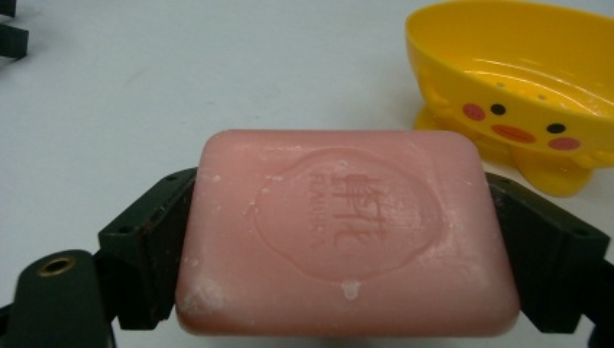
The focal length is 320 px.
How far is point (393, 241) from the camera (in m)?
0.070
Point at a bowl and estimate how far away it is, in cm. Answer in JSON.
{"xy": [510, 58], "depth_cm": 16.8}
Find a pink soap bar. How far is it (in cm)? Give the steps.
Pixel: (343, 242)
Opposite edges: (187, 233), (498, 233)
Size in pixels = 498 - 187 = 311 px
True size: about 7.2 cm
Depth = focal length * true size / size in pixels = 320 * 7.2 / 311 = 7.4 cm
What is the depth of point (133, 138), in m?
0.198
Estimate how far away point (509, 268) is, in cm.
7.1
